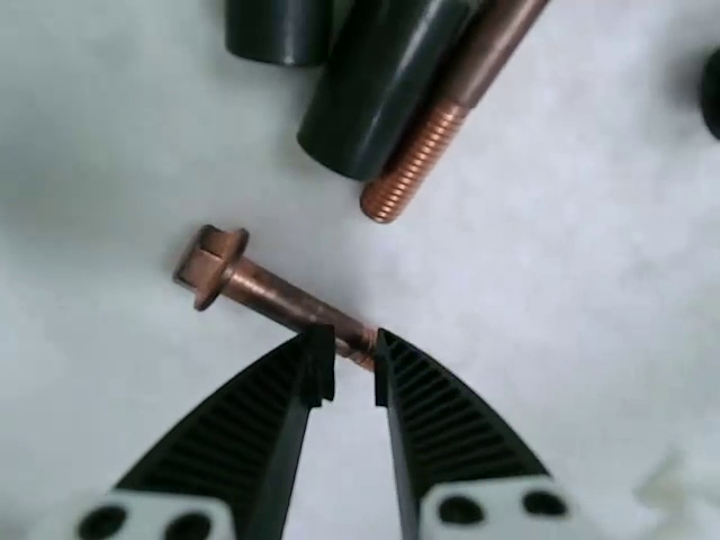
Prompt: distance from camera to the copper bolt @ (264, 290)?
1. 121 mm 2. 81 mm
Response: 1

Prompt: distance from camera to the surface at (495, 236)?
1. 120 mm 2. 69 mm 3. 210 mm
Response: 1

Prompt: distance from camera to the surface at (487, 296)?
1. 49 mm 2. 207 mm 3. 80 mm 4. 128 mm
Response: 4

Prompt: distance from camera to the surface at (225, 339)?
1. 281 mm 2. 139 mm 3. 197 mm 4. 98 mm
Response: 2

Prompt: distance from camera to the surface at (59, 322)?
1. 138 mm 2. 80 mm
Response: 1

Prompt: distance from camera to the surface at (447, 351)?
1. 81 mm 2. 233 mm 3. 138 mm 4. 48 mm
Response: 3

